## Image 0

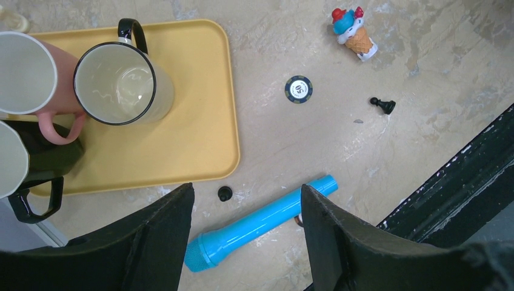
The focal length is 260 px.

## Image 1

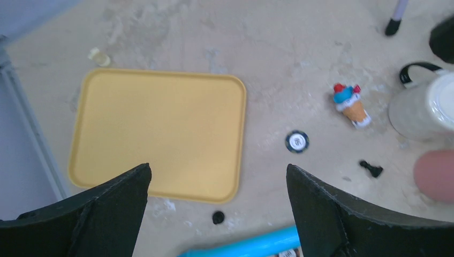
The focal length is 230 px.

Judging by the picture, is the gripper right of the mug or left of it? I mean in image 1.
left
